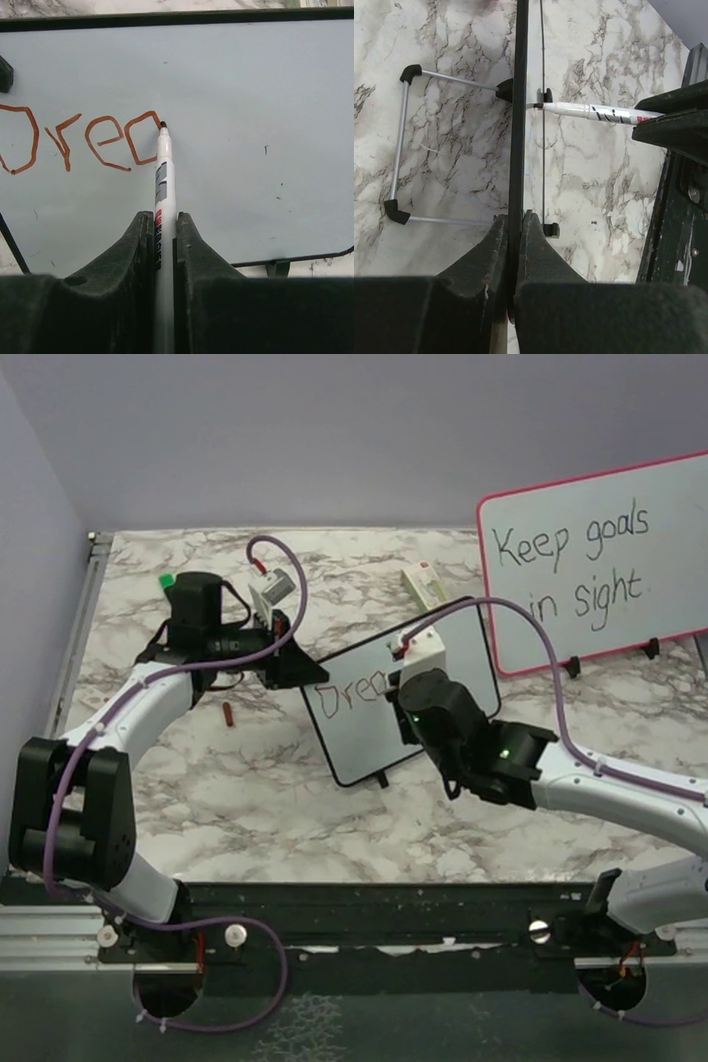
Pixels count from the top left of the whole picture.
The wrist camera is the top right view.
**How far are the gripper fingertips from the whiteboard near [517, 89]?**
I'd put it at 0.060 meters.

